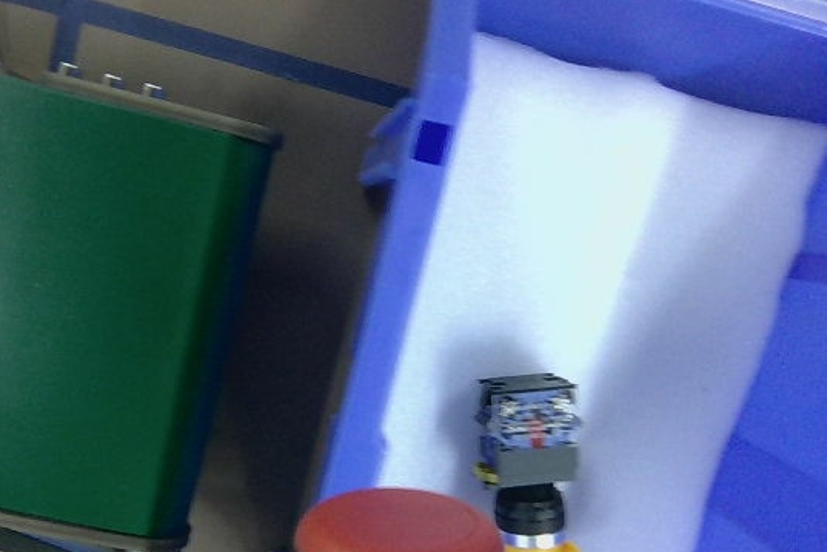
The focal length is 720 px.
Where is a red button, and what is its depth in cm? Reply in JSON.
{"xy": [393, 548], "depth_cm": 13.6}
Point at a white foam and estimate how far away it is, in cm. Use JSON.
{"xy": [619, 227], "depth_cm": 30.0}
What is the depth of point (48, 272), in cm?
24.5
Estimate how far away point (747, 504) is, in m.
0.30
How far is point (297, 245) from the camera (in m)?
0.32
